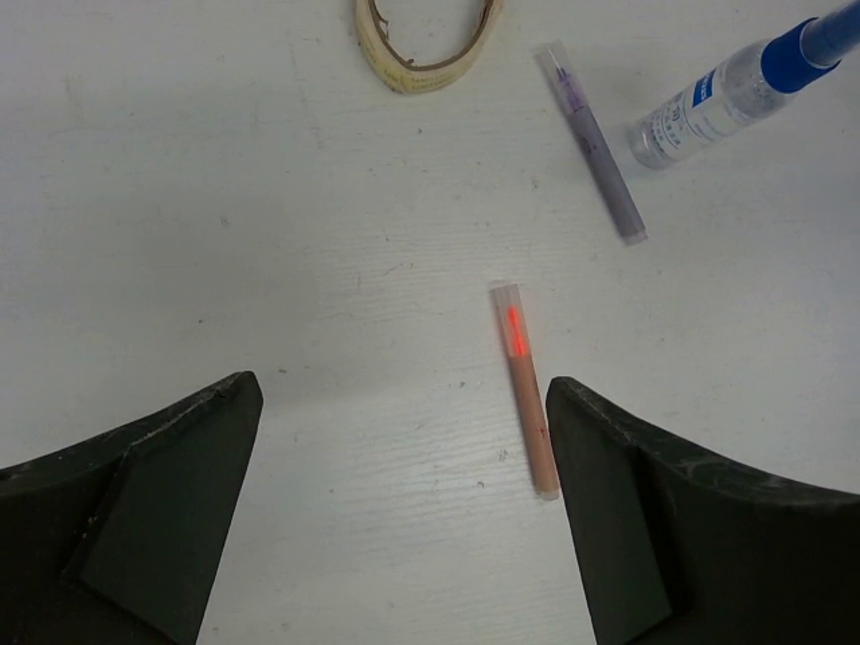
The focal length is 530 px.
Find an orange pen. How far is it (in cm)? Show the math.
Pixel: (505, 296)
Opposite edges: (503, 286), (551, 499)
Size in the image = sqrt((551 - 503)^2 + (499 - 286)^2) = 218 px
Physical size ≈ 12.0 cm
Depth = focal length * physical size / size in the image = 530 * 12.0 / 218 = 29.2 cm
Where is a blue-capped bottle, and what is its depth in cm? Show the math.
Pixel: (762, 77)
Opposite edges: (733, 57), (771, 114)
Size in the image = sqrt((771 - 733)^2 + (114 - 57)^2) = 69 px
Physical size ≈ 3.0 cm
Depth = focal length * physical size / size in the image = 530 * 3.0 / 69 = 23.0 cm
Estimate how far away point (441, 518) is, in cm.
28.3
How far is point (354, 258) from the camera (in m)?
0.278
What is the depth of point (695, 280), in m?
0.308
